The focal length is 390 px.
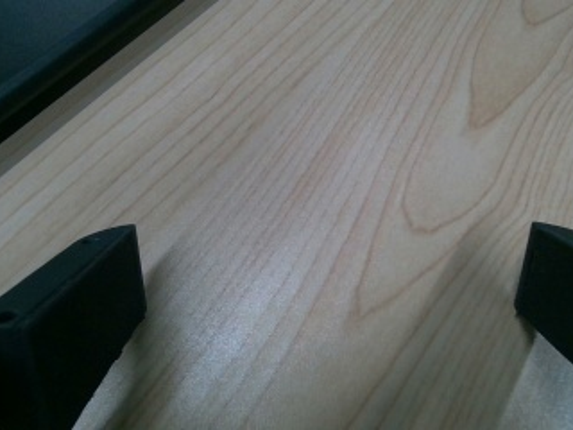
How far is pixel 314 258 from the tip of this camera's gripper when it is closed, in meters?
0.019

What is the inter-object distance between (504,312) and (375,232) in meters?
0.048

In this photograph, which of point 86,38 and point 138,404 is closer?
point 138,404

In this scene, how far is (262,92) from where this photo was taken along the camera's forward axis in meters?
0.160

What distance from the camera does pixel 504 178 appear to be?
0.146 meters

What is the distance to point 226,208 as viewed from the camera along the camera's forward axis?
0.454ft

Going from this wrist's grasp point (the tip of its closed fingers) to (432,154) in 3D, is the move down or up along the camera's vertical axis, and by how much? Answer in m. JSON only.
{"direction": "up", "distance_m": 0.031}

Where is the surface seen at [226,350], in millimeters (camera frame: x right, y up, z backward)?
(-18, -41, -119)

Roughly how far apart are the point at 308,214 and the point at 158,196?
54 mm

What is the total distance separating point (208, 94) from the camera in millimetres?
160

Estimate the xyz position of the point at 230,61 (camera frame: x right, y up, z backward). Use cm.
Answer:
(-2.4, 6.6, -16.7)

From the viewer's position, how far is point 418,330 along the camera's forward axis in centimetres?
12.2

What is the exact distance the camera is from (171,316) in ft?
0.395

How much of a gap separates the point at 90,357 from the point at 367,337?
0.262 ft

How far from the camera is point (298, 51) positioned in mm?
170

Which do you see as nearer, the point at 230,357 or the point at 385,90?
the point at 230,357

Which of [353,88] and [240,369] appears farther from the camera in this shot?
[353,88]

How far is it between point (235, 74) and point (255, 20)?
3.4 cm

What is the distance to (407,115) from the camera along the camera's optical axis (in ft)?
0.514

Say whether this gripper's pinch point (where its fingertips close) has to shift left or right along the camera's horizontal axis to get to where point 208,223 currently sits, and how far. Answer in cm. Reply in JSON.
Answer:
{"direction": "left", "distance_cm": 3.7}

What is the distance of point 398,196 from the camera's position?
5.57 inches

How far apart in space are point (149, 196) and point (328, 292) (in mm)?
72

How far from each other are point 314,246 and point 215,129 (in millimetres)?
61

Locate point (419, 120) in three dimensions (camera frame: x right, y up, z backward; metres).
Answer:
(0.054, 0.038, -0.156)

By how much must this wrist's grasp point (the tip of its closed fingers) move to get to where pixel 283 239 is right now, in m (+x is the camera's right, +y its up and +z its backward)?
(-0.011, -0.001, -0.020)
